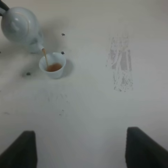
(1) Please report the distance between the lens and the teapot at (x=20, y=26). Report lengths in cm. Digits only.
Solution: 40.6
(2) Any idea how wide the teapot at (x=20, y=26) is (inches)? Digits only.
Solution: 2.7
